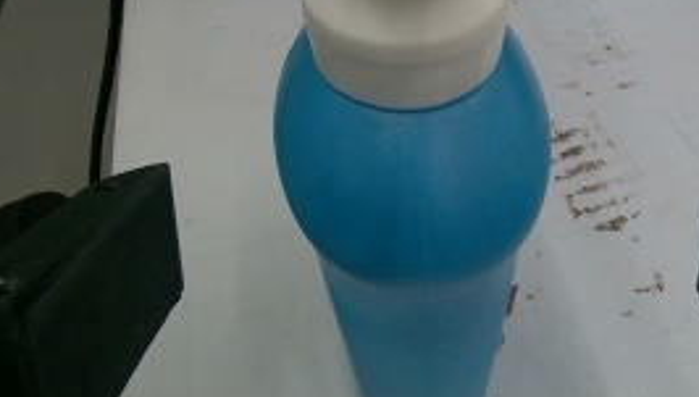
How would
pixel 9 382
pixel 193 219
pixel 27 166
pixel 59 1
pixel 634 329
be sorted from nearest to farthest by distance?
pixel 9 382 → pixel 634 329 → pixel 193 219 → pixel 27 166 → pixel 59 1

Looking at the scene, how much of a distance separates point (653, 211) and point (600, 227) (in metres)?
0.028

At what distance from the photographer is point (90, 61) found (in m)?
1.374

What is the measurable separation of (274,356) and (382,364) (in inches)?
4.72

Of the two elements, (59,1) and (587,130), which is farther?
(59,1)

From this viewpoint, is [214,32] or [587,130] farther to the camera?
[214,32]

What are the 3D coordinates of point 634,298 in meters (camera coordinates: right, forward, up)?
(0.124, 0.245, -0.043)

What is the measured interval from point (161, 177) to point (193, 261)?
196 mm

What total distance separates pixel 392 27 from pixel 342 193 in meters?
0.029

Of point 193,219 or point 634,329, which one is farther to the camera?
point 193,219

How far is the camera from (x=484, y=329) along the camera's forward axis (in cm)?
12.9

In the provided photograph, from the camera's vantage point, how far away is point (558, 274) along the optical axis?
25.5 centimetres

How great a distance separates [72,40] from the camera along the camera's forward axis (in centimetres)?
142.5

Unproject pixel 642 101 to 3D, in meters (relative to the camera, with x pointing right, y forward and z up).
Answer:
(0.163, 0.304, 0.054)

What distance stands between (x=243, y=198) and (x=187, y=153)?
0.047m

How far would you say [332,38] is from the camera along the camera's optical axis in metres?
0.080

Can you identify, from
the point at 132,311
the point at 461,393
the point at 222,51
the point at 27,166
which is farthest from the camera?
the point at 27,166

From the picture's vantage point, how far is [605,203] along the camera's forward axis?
27.2 centimetres

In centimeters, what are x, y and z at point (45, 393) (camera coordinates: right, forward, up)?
(-3.2, 6.3, -2.0)

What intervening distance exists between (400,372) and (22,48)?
157.8cm

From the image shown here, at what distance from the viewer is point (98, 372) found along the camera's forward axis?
0.241 feet

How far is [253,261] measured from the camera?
27.5cm

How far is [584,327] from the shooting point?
0.790 ft
